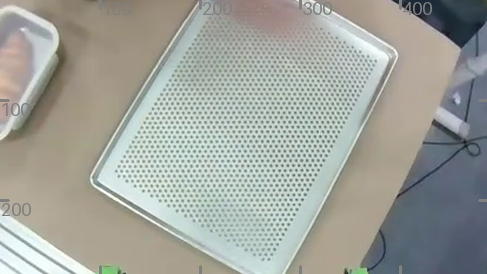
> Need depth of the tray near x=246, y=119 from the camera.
about 61.0 centimetres
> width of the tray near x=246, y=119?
about 31.1 centimetres
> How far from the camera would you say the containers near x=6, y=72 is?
about 57.4 centimetres
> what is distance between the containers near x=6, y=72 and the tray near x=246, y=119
about 37.1 centimetres
